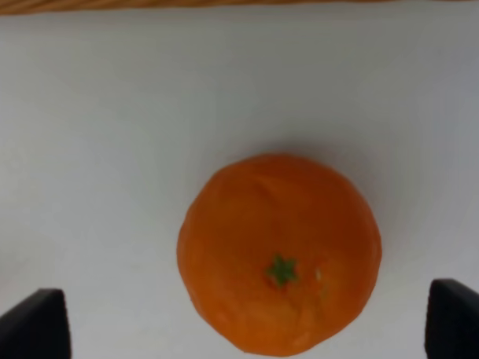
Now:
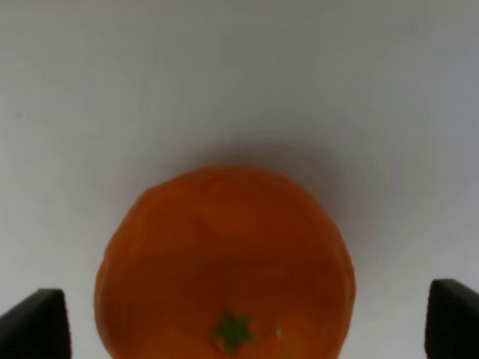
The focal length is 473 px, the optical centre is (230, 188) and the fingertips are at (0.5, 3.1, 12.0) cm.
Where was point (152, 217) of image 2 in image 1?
[223, 185]
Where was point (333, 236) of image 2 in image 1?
[364, 208]
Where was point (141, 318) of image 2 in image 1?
[211, 258]
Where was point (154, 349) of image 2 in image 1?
[219, 282]
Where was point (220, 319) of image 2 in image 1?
[273, 261]
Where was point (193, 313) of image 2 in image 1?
[251, 256]
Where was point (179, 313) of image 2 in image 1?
[241, 255]
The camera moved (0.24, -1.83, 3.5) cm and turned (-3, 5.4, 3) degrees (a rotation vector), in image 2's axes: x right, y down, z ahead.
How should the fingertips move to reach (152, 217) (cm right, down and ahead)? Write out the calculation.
In image 1: (223, 185)
Lens distortion: small
Without the rotation = (223, 185) rotated by (3, -5.4, -3) degrees = (177, 162)
Parallax in y = 162 - 217 = -55 px
Pixels from centre = 162 - 188 = -26 px
Depth = (focal length × move down - pixels from centre × move ahead) / parallax = (473 × (-1.83) - (-26) × 3.5) / (-55) = (-865.59 - (-91)) / (-55) = -774.59 / (-55) = 14.1 cm
Right of the camera = (x - centre x) × depth / focal length = (152 - 230) × 14.1 / 473 = -2.3 cm
Down from the camera = (y - centre y) × depth / focal length = (217 - 188) × 14.1 / 473 = 0.9 cm
From the fingertips = (right, down, depth) - fingertips = (-2.3, 0.9, 14.1) - (0.5, 3.1, 12.0) = (-2.8, -2.2, 2.1) cm
Between the fingers? no
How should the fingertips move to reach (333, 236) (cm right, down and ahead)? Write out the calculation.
In image 1: (364, 208)
Lens distortion: small
Without the rotation = (364, 208) rotated by (3, -5.4, -3) degrees = (317, 177)
Parallax in y = 177 - 236 = -59 px
Pixels from centre = 177 - 188 = -11 px
Depth = (focal length × move down - pixels from centre × move ahead) / parallax = (473 × (-1.83) - (-11) × 3.5) / (-59) = (-865.59 - (-38.5)) / (-59) = -827.09 / (-59) = 14.0 cm
Right of the camera = (x - centre x) × depth / focal length = (333 - 230) × 14.0 / 473 = 3.0 cm
Down from the camera = (y - centre y) × depth / focal length = (236 - 188) × 14.0 / 473 = 1.4 cm
From the fingertips = (right, down, depth) - fingertips = (3.0, 1.4, 14.0) - (0.5, 3.1, 12.0) = (2.5, -1.7, 2.0) cm
Between the fingers? no
